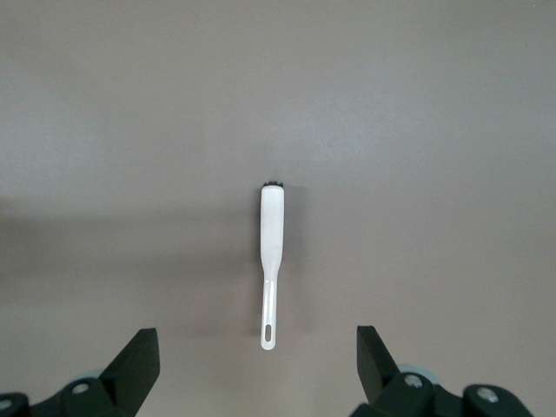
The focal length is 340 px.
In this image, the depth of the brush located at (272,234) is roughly 57.0 centimeters.
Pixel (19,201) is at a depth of 61.6 centimeters.
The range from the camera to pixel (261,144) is 59.7 centimeters.
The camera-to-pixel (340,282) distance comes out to 62.9 centimeters.
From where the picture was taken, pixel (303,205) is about 61.0 centimeters away.
